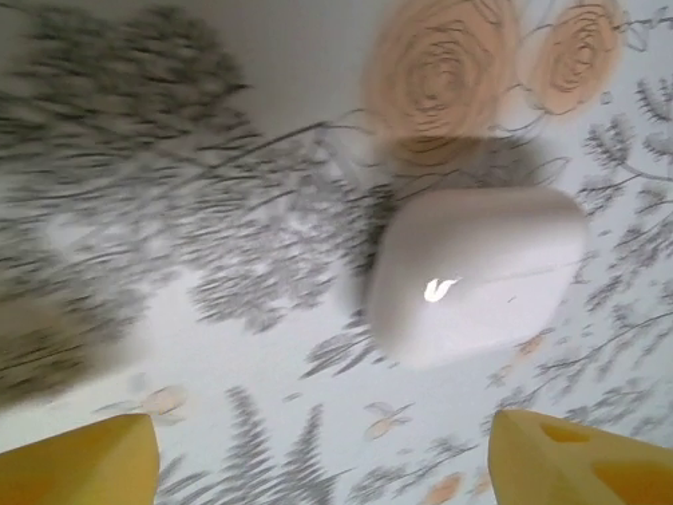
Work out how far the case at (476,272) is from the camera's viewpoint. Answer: 11.2cm
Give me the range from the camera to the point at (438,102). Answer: 11.2cm
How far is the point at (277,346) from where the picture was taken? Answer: 12.2cm
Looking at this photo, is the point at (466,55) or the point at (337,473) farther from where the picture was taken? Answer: the point at (337,473)
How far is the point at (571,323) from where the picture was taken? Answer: 19.4cm
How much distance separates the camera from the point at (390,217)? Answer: 12.1cm
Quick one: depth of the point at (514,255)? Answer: 11.6cm
